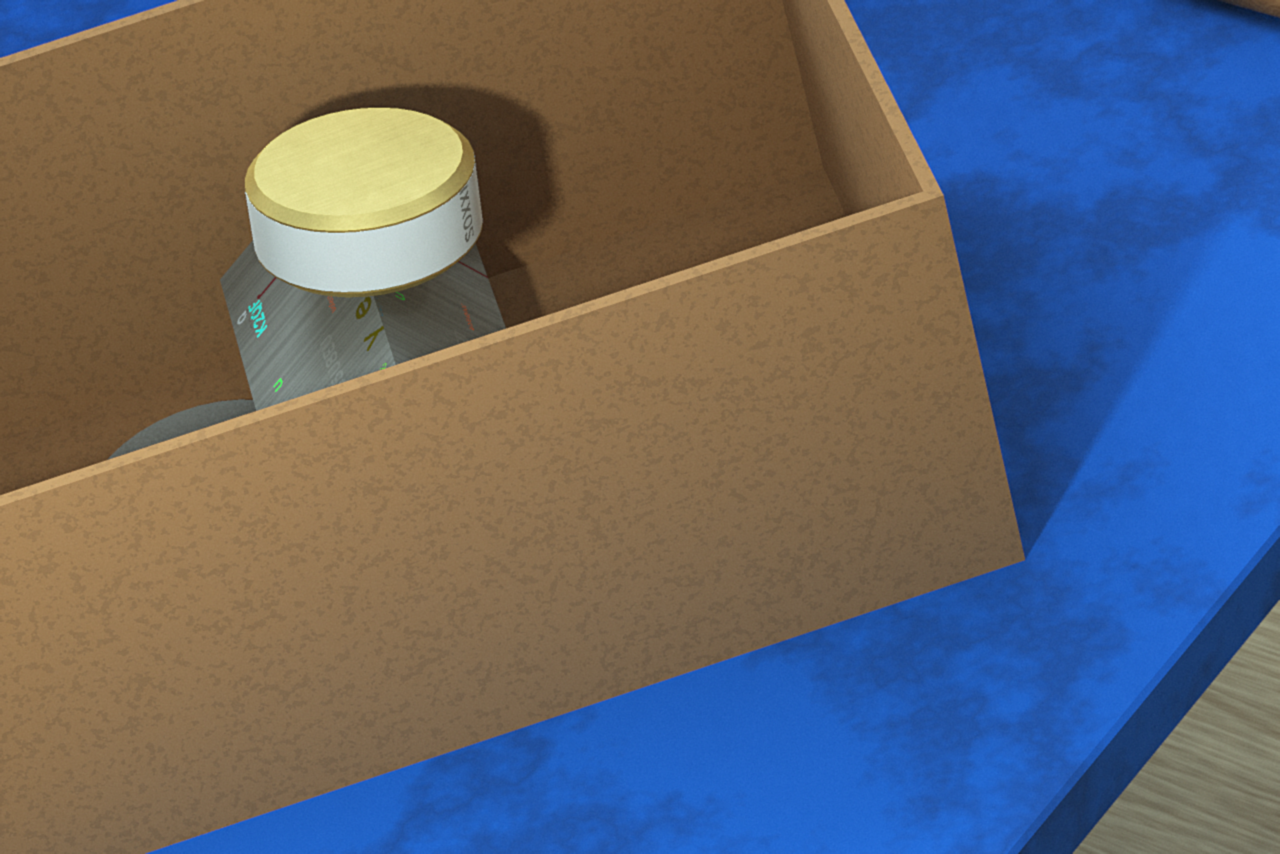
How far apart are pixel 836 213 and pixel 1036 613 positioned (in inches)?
9.90

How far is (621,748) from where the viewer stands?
1.574 metres

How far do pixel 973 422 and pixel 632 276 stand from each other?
0.251 metres

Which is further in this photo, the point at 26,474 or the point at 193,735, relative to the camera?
the point at 26,474

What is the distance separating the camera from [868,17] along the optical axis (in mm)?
1870

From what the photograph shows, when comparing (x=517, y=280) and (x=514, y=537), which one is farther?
(x=517, y=280)

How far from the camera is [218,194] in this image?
1734mm

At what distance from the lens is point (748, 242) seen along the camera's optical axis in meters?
1.769

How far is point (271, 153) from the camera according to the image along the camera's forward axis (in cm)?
164.4

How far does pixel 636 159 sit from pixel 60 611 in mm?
366

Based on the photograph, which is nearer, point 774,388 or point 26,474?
point 774,388

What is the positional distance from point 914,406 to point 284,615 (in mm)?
230

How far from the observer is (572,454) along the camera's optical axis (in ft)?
4.996

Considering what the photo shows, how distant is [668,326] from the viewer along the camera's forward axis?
1499 mm

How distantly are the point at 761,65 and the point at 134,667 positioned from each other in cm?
38.7

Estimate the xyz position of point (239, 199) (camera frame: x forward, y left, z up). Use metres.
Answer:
(1.738, 0.156, 0.089)

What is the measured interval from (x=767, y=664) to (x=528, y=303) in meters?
0.242

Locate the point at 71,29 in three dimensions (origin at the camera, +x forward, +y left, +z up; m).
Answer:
(1.996, 0.255, 0.178)

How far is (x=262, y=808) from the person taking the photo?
5.209 ft

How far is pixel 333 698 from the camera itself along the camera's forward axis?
5.132 feet

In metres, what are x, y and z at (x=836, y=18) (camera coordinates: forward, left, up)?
(1.582, -0.070, 0.145)
